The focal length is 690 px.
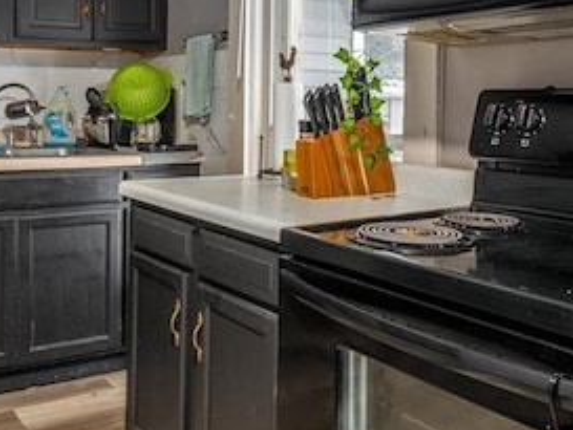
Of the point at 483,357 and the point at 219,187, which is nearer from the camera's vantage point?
the point at 483,357

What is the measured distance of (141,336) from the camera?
6.79 feet

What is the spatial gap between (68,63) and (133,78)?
43cm

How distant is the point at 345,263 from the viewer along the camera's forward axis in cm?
136

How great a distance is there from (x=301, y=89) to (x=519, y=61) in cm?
112

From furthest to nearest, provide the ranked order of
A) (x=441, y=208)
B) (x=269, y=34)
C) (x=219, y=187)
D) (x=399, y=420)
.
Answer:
(x=269, y=34), (x=219, y=187), (x=441, y=208), (x=399, y=420)

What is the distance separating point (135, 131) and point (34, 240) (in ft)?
2.79

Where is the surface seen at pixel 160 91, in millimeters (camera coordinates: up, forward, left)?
(594, 3252, 603)

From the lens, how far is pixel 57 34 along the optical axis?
9.98 feet

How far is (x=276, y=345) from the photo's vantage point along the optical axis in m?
1.56

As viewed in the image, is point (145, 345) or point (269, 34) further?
point (269, 34)

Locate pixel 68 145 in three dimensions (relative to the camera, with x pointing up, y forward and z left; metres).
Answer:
(0.33, 3.20, 1.05)

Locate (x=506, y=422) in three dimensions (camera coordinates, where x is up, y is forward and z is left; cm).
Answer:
(-30, 117, -31)

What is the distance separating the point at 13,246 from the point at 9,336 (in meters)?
0.36

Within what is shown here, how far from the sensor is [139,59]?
140 inches

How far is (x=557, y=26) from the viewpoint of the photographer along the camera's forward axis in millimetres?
1594

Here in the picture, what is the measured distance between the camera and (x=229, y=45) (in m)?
2.86

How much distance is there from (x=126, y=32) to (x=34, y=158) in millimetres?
934

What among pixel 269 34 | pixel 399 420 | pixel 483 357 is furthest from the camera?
pixel 269 34

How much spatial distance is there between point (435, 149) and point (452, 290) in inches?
37.5

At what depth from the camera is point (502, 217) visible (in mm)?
1685

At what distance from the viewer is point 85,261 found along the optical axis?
9.27 ft

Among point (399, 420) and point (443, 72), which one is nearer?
point (399, 420)
